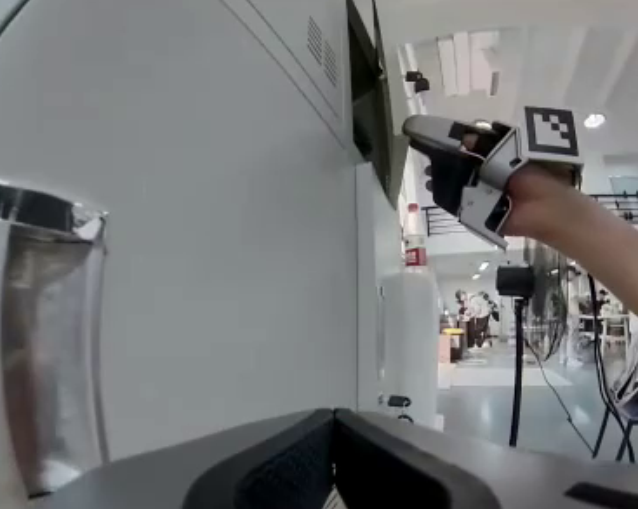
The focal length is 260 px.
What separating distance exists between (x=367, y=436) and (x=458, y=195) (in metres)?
0.31

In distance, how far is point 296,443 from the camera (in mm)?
72

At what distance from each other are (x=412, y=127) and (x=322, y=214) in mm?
172

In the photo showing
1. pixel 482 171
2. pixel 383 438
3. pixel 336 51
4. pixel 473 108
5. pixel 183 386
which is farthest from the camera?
pixel 473 108

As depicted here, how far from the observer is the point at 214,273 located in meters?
0.12

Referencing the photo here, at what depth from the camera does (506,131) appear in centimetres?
22.3

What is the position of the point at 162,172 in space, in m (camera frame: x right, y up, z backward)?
(-0.063, 0.034, -0.098)

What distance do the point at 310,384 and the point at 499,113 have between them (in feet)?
20.76

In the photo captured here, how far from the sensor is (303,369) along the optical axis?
17.3cm

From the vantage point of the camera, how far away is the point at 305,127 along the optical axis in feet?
0.68

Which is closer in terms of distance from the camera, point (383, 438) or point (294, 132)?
point (383, 438)

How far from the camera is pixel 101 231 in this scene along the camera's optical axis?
74 mm

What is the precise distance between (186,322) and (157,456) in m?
0.05

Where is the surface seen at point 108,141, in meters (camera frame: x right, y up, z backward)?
(-0.074, 0.042, -0.078)

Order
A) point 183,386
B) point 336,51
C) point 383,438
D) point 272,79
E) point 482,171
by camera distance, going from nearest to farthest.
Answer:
point 383,438, point 183,386, point 272,79, point 482,171, point 336,51

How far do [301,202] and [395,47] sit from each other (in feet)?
1.14

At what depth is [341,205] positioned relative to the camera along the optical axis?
0.856ft

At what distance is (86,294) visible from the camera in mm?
67

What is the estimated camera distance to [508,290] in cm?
106.9

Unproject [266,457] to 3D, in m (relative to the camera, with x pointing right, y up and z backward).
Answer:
(-0.016, -0.058, -0.062)

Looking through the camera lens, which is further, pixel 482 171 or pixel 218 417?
pixel 482 171

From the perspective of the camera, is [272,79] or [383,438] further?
[272,79]

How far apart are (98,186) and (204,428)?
0.348ft
